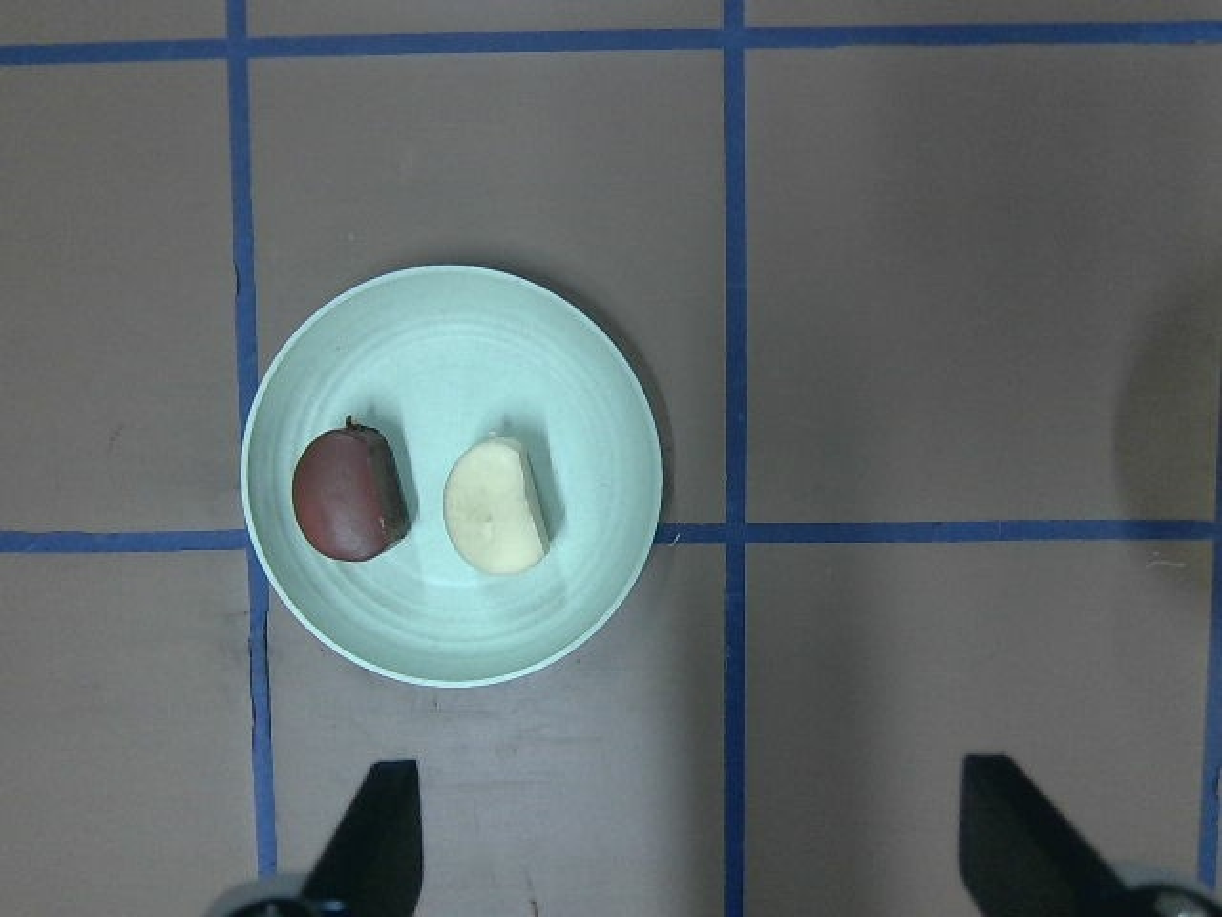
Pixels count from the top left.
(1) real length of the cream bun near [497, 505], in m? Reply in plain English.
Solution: Lengthwise, the cream bun near [497, 505] comes in at around 0.061 meters.
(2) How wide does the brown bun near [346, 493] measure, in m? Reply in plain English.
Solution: The physical width of the brown bun near [346, 493] comes out to 0.050 meters.
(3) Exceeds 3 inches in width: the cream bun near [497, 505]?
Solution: nope
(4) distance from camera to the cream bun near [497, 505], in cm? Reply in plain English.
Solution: In camera coordinates, the cream bun near [497, 505] has a depth of 40.2 centimeters.
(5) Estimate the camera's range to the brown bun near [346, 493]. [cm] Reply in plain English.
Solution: The brown bun near [346, 493] sits 40.4 centimeters from the camera.
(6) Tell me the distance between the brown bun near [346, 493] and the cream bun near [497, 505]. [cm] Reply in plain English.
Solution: The 3D distance between the brown bun near [346, 493] and the cream bun near [497, 505] comes to 6.9 centimeters.
